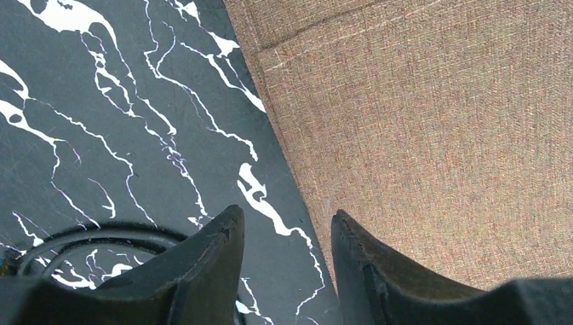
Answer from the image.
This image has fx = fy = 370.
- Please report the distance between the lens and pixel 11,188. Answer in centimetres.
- About 20.8cm.
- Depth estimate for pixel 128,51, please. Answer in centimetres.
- It's 17.0cm away.
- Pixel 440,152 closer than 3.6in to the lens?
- No.
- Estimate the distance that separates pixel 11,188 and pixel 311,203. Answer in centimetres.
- Somewhere around 17.0cm.
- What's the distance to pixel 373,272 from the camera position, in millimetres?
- The depth is 81mm.
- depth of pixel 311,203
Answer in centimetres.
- Depth: 20.3cm.
